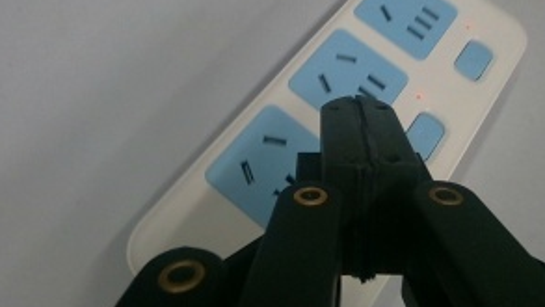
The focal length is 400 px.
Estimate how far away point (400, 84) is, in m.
0.15
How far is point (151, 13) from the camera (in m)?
0.18
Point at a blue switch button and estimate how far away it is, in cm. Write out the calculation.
Pixel: (426, 129)
Edges: (412, 126), (438, 144)
Apparent size = sqrt((438 - 412)^2 + (144 - 126)^2) = 32 px
True size ≈ 1.1 cm
Distance from the camera = focal length * true size / apparent size = 400 * 1.1 / 32 = 13.8 cm
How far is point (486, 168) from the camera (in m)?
0.17
